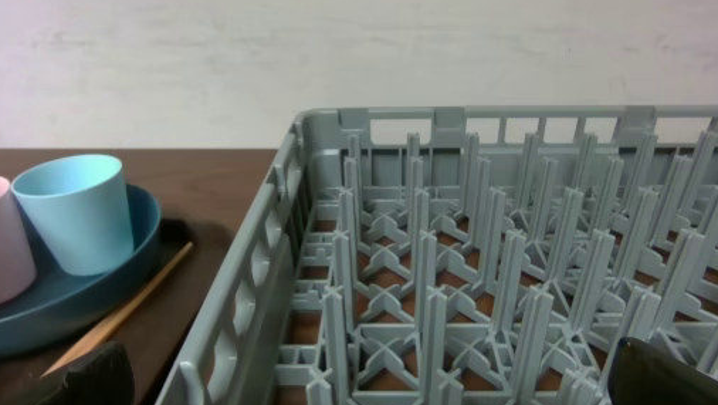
(1) Tell me which of the surface at (122, 199) and the surface at (649, 404) is more distant from the lens.
Solution: the surface at (122, 199)
(2) camera distance: the surface at (454, 340) less than the surface at (179, 67)? Return a boolean.
Solution: true
(3) What's the camera's distance to the surface at (352, 381)?
Solution: approx. 291mm
(4) Do you think the surface at (41, 373) or the surface at (390, 127) is closer to the camera?
Solution: the surface at (41, 373)
